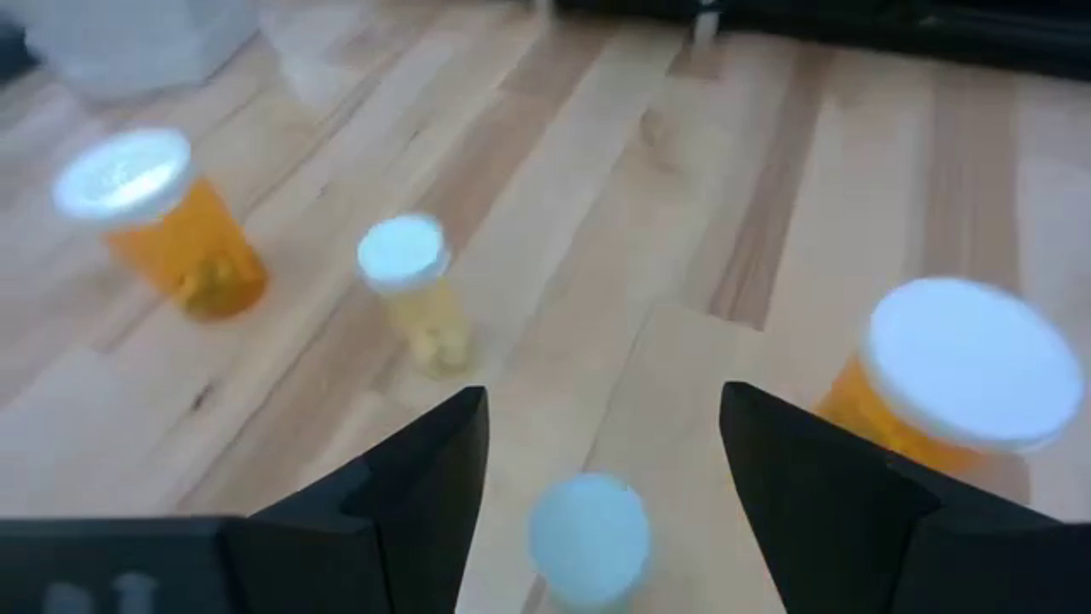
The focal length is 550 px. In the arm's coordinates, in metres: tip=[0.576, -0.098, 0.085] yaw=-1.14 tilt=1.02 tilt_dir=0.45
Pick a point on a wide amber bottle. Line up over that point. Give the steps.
Wide amber bottle: pixel (958, 379)
Spot straight below the gripper: (591, 538)
Error right in the image ≈ 0.084 m
Error up in the image ≈ 0.013 m
Image right, in the arm's axes = (cos(yaw), sin(yaw)) = (cos(-1.14), sin(-1.14)) = (0.418, -0.909)
Image up, in the arm's axes = (-sin(yaw), cos(yaw)) = (0.909, 0.418)
Move = error right * image right + error up * image up = 0.084 * (0.418, -0.909) + 0.013 * (0.909, 0.418) = (0.047, -0.071) m
New position = tip + move = (0.576, -0.098) + (0.047, -0.071) = (0.623, -0.169) m
Distance to move = sqrt(0.047^2 + (-0.071)^2) = 0.085 m
Already lined up (within 0.02 m)? 0.085 >= 0.02, so no
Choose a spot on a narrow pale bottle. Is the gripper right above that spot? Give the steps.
Narrow pale bottle: pixel (413, 295)
Spot straight below the gripper: (591, 538)
Error right in the image ≈ -0.053 m
Error up in the image ≈ 0.056 m
Image right, in the arm's axes = (cos(yaw), sin(yaw)) = (cos(-1.14), sin(-1.14)) = (0.418, -0.909)
Image up, in the arm's axes = (-sin(yaw), cos(yaw)) = (0.909, 0.418)
Move = error right * image right + error up * image up = -0.053 * (0.418, -0.909) + 0.056 * (0.909, 0.418) = (0.029, 0.072) m
New position = tip + move = (0.576, -0.098) + (0.029, 0.072) = (0.605, -0.026) m
Distance to move = sqrt(0.029^2 + 0.072^2) = 0.078 m
Lined up (within 0.02 m)? 0.078 >= 0.02, so no
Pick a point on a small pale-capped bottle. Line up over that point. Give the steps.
Small pale-capped bottle: pixel (588, 541)
Spot straight below the gripper: (591, 538)
Error right in the image ≈ -0.003 m
Error up in the image ≈ -0.018 m
Image right, in the arm's axes = (cos(yaw), sin(yaw)) = (cos(-1.14), sin(-1.14)) = (0.418, -0.909)
Image up, in the arm's axes = (-sin(yaw), cos(yaw)) = (0.909, 0.418)
Move = error right * image right + error up * image up = -0.003 * (0.418, -0.909) + (-0.018) * (0.909, 0.418) = (-0.018, -0.005) m
New position = tip + move = (0.576, -0.098) + (-0.018, -0.005) = (0.558, -0.103) m
Distance to move = sqrt((-0.018)^2 + (-0.005)^2) = 0.019 m
Already lined up (within 0.02 m)? 0.019 < 0.02, so yes
